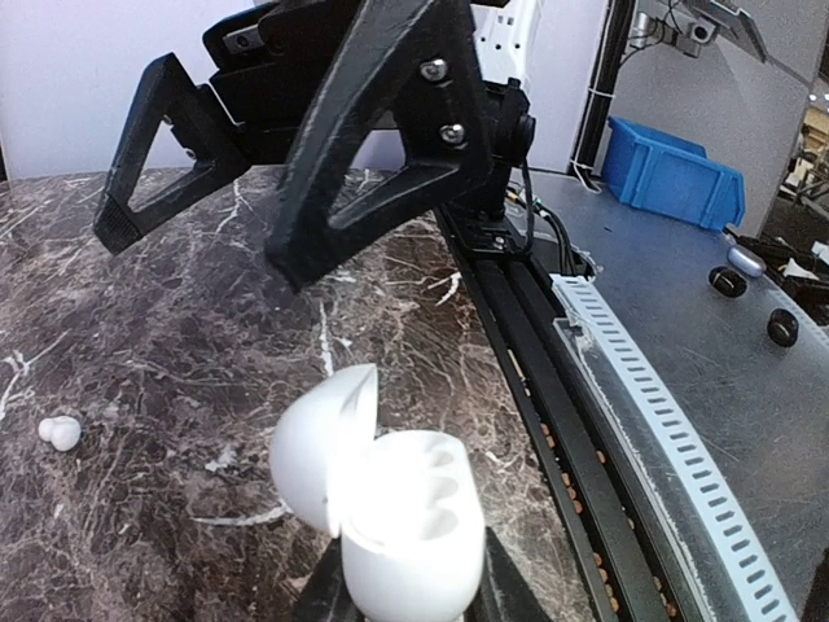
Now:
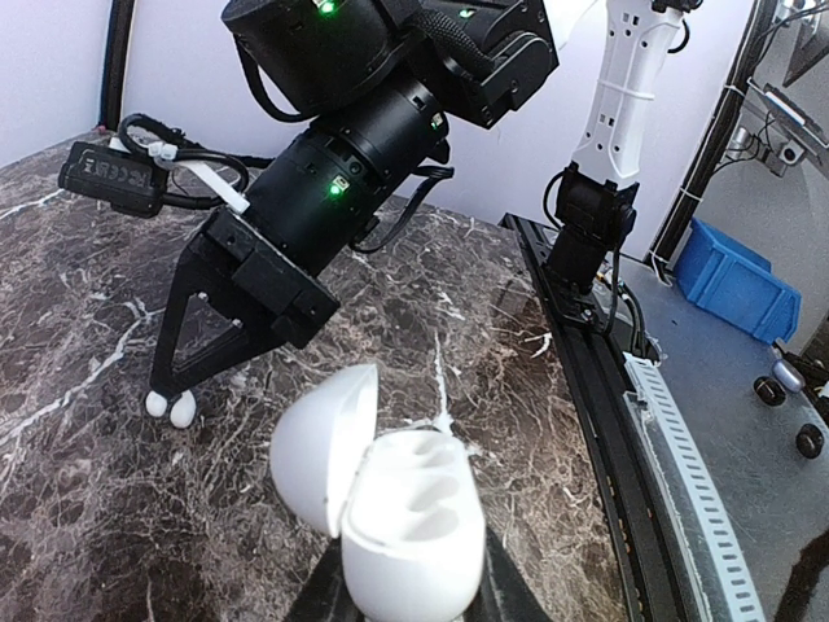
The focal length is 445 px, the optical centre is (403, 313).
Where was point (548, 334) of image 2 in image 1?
[456, 275]
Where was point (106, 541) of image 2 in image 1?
[8, 610]
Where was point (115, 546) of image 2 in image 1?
[16, 613]
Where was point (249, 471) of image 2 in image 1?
[125, 508]
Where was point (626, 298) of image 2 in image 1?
[545, 215]
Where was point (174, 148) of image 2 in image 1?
moved
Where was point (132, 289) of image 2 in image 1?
[11, 342]
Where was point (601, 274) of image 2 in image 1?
[515, 194]
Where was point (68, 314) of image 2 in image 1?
out of view
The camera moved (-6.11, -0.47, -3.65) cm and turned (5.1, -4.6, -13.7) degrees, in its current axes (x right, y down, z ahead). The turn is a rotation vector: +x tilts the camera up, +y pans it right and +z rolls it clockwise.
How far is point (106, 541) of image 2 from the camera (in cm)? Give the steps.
Same point in image 1: (8, 610)
Lens distortion: too large to triangulate
Estimated depth ~ 15.2 cm
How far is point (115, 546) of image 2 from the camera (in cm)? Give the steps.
Same point in image 1: (16, 613)
Lens distortion: too large to triangulate
Estimated depth ~ 15.2 cm
